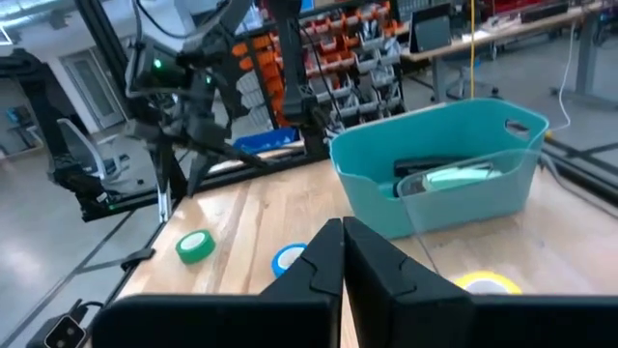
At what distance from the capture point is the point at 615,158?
6.475ft

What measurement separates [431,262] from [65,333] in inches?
19.08

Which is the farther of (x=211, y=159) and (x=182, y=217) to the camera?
(x=182, y=217)

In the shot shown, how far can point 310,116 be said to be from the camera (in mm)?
712

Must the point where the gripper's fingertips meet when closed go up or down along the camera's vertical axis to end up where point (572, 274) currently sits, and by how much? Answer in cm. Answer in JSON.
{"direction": "down", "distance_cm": 8.6}

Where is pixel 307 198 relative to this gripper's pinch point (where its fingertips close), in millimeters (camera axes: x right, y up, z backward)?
(-16, -27, -514)

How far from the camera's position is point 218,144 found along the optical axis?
51.0cm

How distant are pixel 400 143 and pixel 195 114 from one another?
0.351 metres

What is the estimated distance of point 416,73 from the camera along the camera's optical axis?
375.2 centimetres

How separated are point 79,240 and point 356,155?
3.041 metres

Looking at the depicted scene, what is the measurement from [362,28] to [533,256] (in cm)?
212.7

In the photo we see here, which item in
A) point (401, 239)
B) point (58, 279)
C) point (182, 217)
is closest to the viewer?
point (401, 239)

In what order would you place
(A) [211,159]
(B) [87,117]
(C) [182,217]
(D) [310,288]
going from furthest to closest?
(B) [87,117], (C) [182,217], (A) [211,159], (D) [310,288]

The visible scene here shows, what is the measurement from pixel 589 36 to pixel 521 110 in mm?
3029

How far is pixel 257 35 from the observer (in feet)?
8.100

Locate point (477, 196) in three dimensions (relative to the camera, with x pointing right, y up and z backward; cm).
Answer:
(21.6, -2.7, -40.0)

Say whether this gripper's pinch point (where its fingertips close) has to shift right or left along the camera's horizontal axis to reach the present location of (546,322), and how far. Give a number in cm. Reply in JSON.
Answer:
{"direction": "right", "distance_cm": 1.6}

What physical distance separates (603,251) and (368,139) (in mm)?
340

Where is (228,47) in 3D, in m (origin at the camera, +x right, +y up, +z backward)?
(-0.140, 0.219, -0.532)

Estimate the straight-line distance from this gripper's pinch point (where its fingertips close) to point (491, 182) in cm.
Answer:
35.4

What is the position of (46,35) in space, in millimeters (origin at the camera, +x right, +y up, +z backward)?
(-3392, 1806, -3972)

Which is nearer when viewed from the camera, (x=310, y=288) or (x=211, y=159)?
(x=310, y=288)

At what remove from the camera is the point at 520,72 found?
12.179ft

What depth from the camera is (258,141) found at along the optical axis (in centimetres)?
253.6

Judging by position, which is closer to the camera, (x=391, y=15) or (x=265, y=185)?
(x=265, y=185)

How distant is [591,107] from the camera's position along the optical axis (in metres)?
2.633

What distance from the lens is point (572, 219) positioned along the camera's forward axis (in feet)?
1.283
